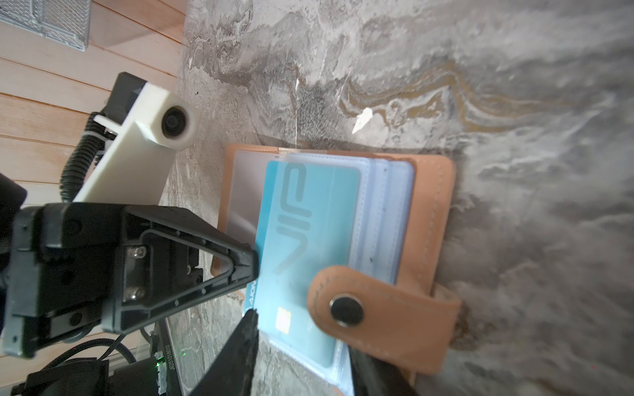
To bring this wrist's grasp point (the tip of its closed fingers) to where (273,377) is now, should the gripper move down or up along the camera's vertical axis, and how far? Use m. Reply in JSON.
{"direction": "down", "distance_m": 0.060}

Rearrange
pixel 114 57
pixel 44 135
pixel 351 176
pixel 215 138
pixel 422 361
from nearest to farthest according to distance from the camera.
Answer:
1. pixel 422 361
2. pixel 351 176
3. pixel 215 138
4. pixel 44 135
5. pixel 114 57

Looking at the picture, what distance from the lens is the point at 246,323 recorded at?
8.3 cm

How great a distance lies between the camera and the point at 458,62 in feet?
0.256

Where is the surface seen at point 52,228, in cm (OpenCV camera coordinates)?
(-11.1, 1.4, 9.8)

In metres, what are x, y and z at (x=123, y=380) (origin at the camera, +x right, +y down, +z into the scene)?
(-0.229, 0.220, 0.281)

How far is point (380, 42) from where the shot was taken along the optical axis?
0.102 metres

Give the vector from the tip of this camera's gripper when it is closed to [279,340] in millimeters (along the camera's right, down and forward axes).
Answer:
(-13, 16, 14)

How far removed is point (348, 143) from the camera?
0.367ft

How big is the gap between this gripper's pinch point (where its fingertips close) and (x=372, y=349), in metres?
0.039

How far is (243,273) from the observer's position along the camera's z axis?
0.116 meters

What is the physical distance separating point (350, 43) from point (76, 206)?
0.152m

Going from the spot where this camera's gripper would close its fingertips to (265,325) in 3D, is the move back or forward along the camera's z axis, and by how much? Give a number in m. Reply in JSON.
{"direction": "forward", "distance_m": 0.018}

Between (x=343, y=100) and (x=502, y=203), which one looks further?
(x=343, y=100)

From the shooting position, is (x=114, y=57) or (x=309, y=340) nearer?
(x=309, y=340)

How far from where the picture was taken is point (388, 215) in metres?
0.084

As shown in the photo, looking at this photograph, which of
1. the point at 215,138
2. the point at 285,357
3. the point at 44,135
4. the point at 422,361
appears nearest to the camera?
the point at 422,361

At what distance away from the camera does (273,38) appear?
17.4 centimetres

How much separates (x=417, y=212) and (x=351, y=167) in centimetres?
3.1

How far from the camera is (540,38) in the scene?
6.3 centimetres

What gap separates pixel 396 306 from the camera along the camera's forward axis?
61 millimetres

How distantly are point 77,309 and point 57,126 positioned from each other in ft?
1.562

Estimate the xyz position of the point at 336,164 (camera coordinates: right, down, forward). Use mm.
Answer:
(14, -13, 99)

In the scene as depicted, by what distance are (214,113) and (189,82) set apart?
0.155 meters

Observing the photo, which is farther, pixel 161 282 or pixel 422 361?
pixel 161 282

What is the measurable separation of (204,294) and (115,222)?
0.058 meters
